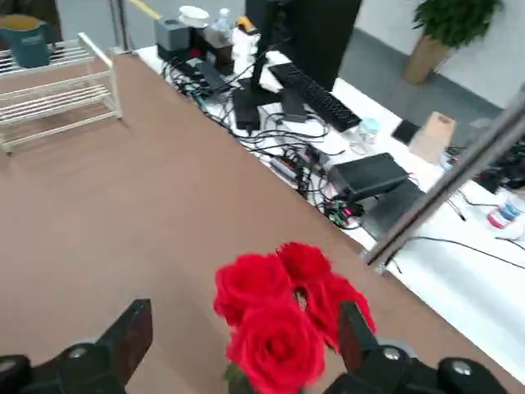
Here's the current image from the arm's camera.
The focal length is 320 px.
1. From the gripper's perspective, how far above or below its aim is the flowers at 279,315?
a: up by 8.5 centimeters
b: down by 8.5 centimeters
b
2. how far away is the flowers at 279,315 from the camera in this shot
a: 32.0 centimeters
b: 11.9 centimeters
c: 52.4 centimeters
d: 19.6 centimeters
a
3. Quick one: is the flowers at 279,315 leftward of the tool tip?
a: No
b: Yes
a
